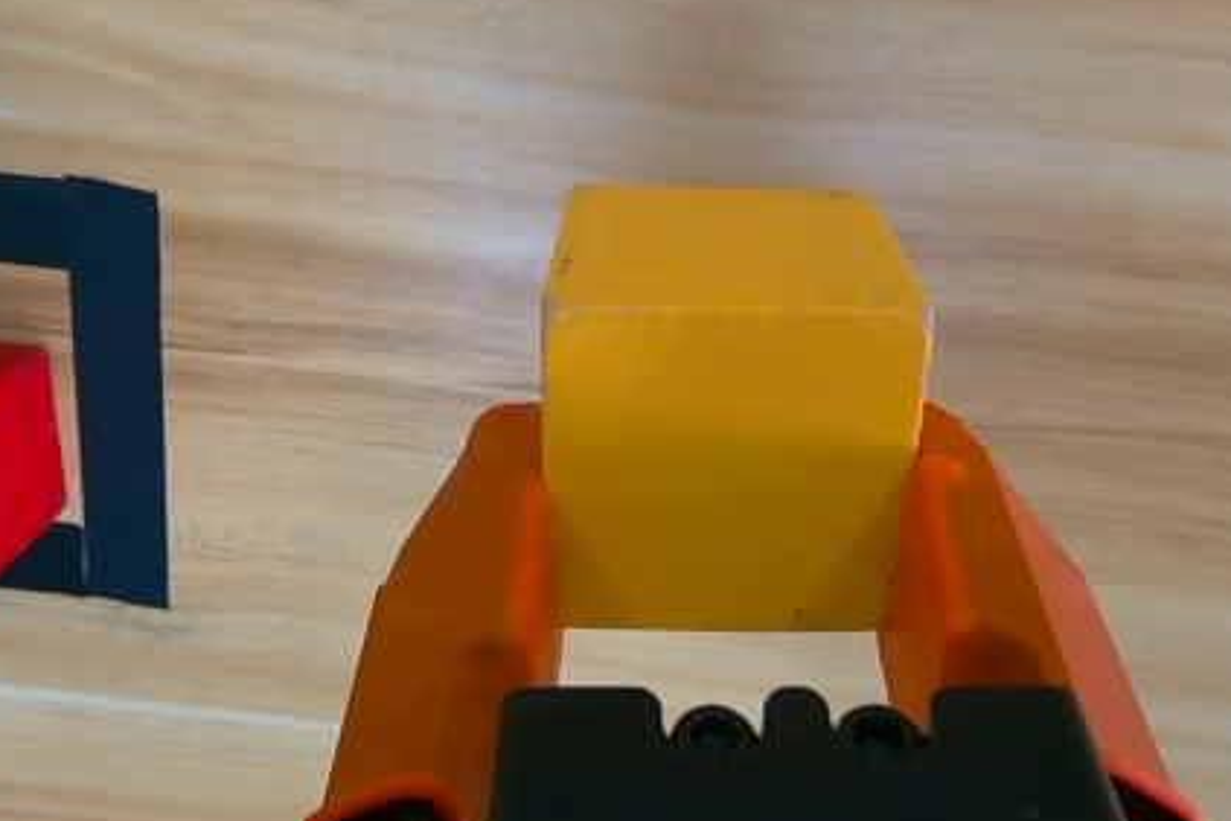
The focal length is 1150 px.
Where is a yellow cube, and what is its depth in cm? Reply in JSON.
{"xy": [734, 330], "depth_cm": 11.7}
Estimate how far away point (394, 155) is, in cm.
23.6
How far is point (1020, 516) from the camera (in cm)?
11.8
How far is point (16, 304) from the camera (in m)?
0.248
